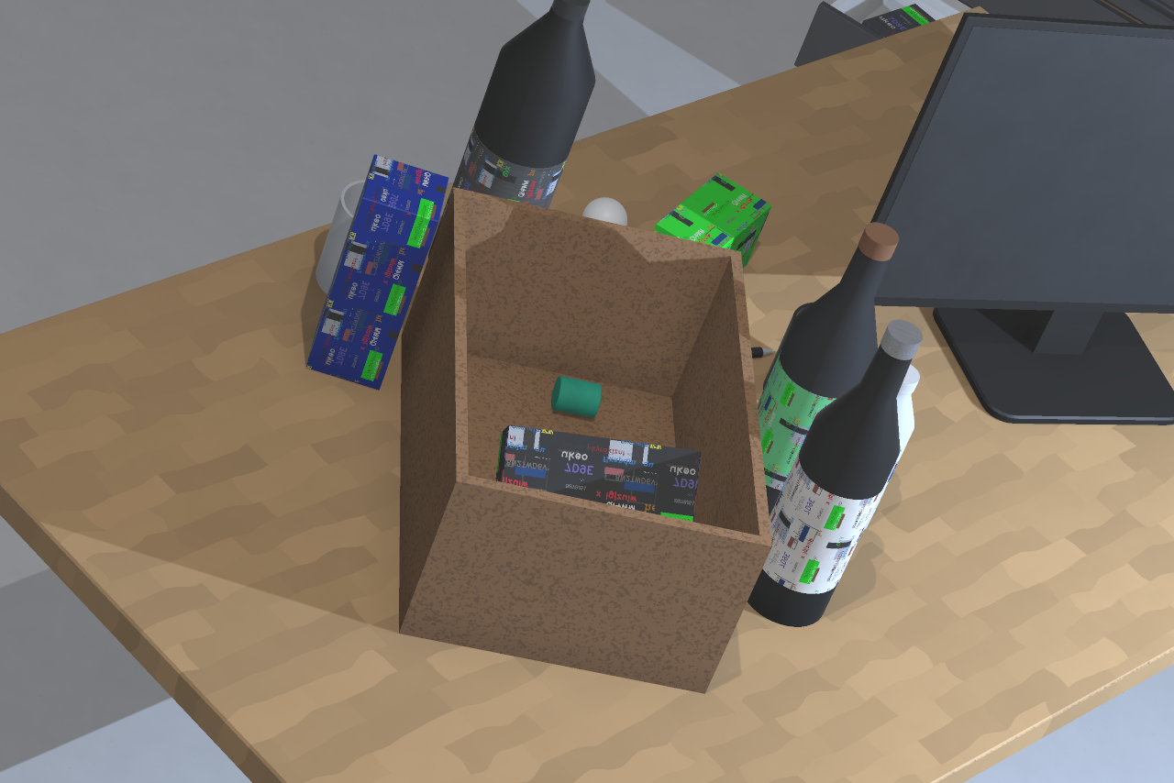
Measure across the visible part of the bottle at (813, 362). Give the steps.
Actual span ≈ 6.9 cm
Edges: (782, 347), (855, 383)
Span in pixels = √((855 − 782)² + (383 − 347)²) = 81 px
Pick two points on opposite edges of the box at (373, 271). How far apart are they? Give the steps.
Actual span ≈ 6.7 cm
Edges: (340, 260), (415, 285)
Span in pixels = √((415 − 340)² + (285 − 260)²) = 79 px
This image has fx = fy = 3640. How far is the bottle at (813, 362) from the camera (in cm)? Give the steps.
Distance = focal length × actual span ÷ span in pixels = 3640 × 6.9 ÷ 81 = 310.1 cm
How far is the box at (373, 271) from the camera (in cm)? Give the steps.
Distance = focal length × actual span ÷ span in pixels = 3640 × 6.7 ÷ 79 = 308.7 cm
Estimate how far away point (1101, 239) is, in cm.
338.1
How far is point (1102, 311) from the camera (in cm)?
345.2
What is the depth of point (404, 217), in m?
3.042
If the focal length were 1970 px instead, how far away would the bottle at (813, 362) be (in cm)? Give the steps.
Distance = focal length × actual span ÷ span in pixels = 1970 × 6.9 ÷ 81 = 167.8 cm
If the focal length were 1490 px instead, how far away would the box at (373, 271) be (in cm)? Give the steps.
Distance = focal length × actual span ÷ span in pixels = 1490 × 6.7 ÷ 79 = 126.4 cm
